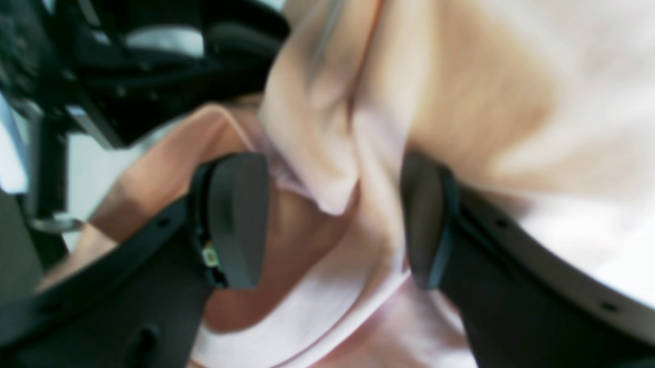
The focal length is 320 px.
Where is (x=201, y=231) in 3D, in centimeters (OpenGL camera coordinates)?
(-3.2, -1.2, -8.2)

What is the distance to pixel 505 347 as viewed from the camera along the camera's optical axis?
0.214 ft

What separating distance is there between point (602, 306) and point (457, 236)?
0.105 feet

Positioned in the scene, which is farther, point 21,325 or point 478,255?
point 478,255

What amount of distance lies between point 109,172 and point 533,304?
254mm

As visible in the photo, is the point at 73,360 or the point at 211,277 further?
the point at 211,277

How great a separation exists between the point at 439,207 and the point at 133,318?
74mm

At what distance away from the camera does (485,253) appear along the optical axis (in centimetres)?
6.9

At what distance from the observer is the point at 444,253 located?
83mm

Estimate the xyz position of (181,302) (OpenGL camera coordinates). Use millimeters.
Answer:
(-35, -28, -76)

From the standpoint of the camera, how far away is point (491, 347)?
7.0cm

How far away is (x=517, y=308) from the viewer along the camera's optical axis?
0.061 metres

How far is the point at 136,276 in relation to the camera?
0.205 ft

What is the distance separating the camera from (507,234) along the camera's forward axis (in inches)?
2.73

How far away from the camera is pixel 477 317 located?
73mm

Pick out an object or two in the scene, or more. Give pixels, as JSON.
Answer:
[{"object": "T-shirt", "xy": [482, 100]}]
